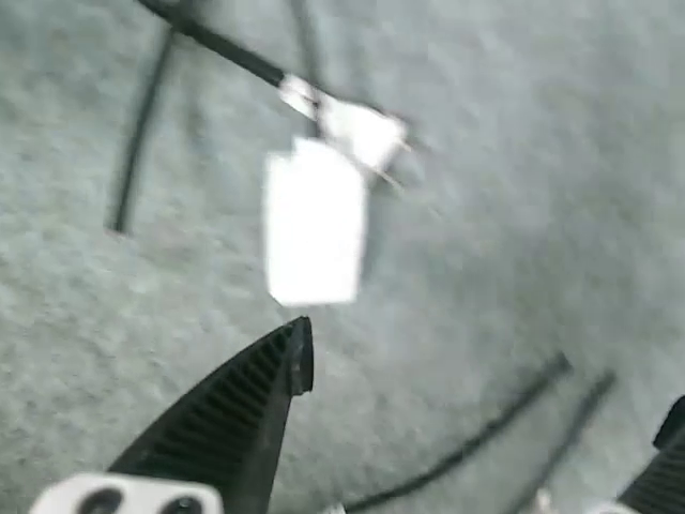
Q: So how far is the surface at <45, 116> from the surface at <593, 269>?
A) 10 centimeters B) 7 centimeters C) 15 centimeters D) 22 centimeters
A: D
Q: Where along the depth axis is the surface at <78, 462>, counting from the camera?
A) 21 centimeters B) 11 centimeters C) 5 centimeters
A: A
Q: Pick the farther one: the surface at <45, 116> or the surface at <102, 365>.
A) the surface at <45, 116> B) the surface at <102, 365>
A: B
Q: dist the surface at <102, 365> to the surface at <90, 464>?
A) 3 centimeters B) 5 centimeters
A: B
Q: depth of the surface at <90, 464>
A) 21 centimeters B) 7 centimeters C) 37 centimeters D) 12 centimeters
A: A
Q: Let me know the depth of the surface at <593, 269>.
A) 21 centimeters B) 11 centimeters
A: A
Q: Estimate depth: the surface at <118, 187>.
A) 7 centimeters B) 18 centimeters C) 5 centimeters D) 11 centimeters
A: B
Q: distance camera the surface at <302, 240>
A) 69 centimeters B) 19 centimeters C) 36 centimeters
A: B
